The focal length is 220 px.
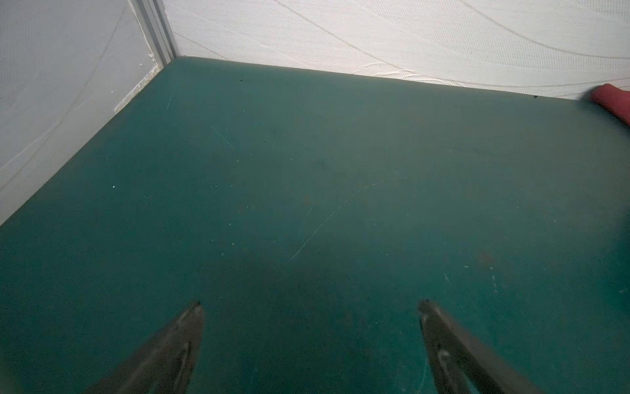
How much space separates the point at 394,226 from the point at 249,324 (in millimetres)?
142

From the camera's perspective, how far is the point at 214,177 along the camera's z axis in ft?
0.742

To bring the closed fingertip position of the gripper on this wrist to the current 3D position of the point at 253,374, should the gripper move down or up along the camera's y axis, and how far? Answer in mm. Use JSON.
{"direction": "down", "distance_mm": 56}

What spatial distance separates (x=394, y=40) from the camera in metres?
0.329

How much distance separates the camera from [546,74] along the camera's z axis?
1.123 feet

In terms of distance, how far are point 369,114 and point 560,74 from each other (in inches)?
12.36

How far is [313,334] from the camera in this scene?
0.499ft

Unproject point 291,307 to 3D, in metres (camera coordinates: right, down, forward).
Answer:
(-0.015, 0.079, 0.161)

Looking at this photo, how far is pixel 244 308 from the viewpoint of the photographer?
0.521 ft

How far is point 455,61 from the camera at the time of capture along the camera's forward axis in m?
0.344

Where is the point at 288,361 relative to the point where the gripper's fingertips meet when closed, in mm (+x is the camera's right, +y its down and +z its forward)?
(-15, 52, 49)

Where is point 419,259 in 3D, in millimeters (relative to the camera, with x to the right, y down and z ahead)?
(92, 54, 188)

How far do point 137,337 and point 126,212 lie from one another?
0.338ft

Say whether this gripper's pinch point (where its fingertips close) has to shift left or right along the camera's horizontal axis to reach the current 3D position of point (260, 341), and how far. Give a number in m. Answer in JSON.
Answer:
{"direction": "left", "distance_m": 0.034}

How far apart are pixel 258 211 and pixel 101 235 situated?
128 mm

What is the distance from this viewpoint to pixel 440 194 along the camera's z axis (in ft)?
0.758

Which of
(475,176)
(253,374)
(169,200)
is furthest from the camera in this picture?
(475,176)

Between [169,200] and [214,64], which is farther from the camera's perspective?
[214,64]

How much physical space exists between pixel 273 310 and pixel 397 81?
0.367 m

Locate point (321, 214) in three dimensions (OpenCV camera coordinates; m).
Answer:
(0.009, 0.020, 0.207)

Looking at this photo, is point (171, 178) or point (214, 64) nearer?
point (171, 178)

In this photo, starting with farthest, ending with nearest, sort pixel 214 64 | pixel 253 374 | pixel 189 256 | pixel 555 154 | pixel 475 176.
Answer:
pixel 214 64 → pixel 555 154 → pixel 475 176 → pixel 189 256 → pixel 253 374

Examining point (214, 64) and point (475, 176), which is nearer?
point (475, 176)

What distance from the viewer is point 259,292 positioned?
165 millimetres

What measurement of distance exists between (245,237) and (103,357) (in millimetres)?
109

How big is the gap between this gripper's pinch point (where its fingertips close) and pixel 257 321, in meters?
0.079

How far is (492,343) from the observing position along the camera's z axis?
155 millimetres
